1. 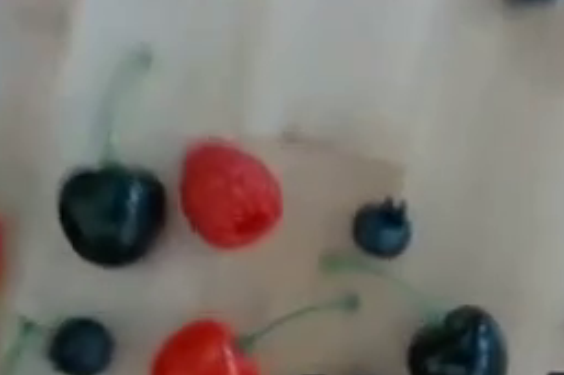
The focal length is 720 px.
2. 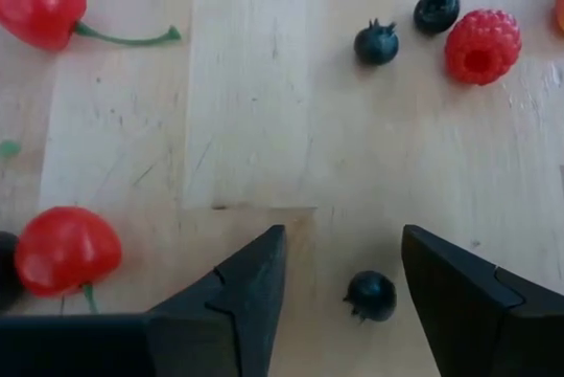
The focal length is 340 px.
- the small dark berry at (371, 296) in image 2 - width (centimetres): 1.5
